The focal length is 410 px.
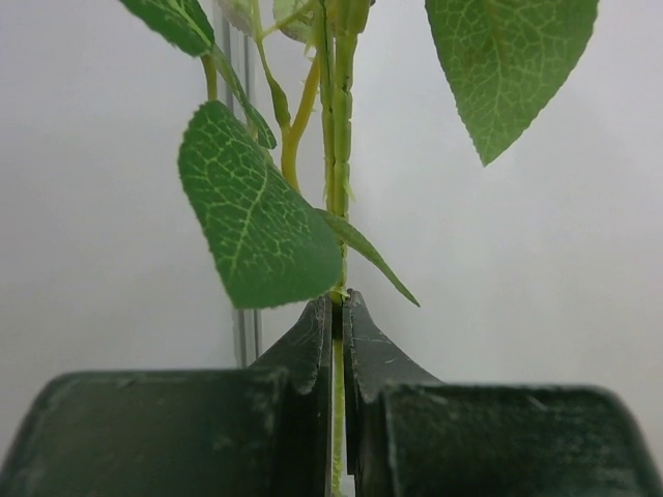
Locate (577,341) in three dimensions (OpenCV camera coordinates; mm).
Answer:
(268, 103, 446)

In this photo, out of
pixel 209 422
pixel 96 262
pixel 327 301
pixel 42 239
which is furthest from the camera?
pixel 96 262

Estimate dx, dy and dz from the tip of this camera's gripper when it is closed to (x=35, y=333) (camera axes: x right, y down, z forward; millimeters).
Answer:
(-227, 45, 152)

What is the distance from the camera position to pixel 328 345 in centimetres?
9.6

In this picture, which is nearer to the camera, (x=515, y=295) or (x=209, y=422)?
(x=209, y=422)

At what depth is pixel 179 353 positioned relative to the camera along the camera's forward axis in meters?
0.478

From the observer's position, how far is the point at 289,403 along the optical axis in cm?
4.2

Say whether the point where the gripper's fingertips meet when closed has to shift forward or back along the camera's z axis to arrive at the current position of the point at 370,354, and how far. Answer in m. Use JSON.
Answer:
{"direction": "back", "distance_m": 0.061}

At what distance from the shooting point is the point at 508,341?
1.563 feet

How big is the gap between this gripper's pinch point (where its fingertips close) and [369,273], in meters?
0.365

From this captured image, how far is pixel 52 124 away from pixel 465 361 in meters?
0.489

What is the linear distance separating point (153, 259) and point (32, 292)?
0.118 metres

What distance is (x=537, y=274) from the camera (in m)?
0.438

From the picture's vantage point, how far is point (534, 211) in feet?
1.378

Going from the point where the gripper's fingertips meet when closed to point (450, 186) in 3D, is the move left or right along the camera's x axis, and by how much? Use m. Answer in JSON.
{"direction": "right", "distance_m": 0.122}

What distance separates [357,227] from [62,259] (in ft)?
0.993

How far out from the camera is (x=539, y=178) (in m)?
0.409

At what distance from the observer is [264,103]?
437 mm

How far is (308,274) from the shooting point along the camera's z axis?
0.271ft

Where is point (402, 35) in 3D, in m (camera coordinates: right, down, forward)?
(0.068, -0.221, 0.417)

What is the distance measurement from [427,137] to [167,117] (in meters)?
0.265

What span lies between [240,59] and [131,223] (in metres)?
0.205

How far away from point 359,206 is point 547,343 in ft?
0.877

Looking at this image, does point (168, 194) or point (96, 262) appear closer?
point (96, 262)

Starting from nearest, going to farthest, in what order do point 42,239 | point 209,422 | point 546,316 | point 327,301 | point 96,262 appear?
point 209,422
point 327,301
point 42,239
point 96,262
point 546,316

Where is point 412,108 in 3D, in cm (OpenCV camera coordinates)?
(8.1, -15.1, 43.1)
